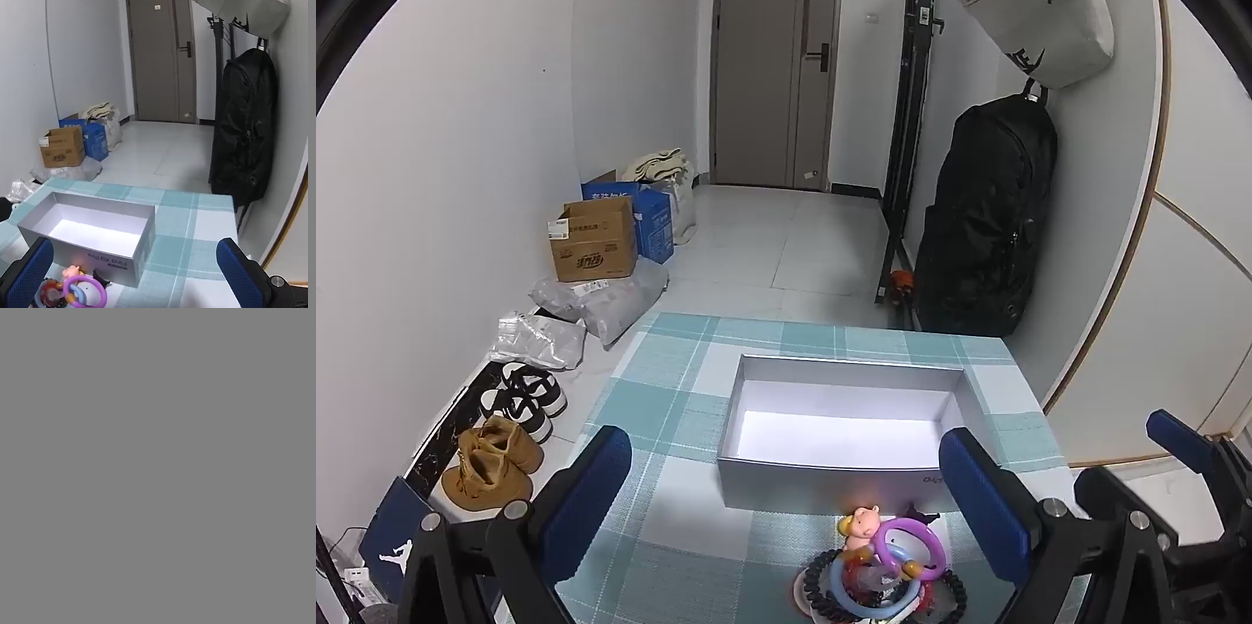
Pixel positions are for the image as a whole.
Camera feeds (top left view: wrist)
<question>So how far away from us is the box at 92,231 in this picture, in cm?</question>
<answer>29.0</answer>
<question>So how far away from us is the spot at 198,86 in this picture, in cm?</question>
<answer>232.9</answer>
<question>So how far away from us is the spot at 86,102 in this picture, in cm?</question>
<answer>170.5</answer>
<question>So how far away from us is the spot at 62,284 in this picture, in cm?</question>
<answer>17.7</answer>
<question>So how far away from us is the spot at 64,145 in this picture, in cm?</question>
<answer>112.9</answer>
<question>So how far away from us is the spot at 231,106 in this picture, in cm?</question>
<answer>44.0</answer>
